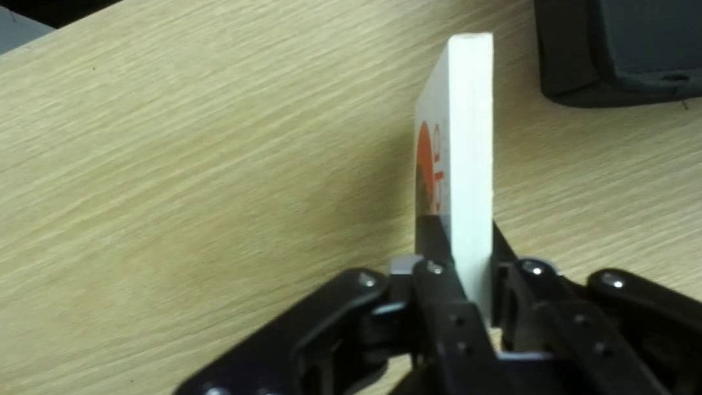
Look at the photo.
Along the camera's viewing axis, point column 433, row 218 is 163 mm out.
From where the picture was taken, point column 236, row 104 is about 257 mm away.
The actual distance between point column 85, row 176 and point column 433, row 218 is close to 199 mm.
